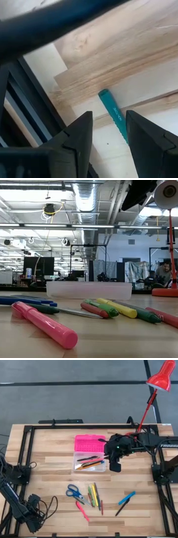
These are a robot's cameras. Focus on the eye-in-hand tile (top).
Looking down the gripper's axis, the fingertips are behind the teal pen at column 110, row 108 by 6 mm.
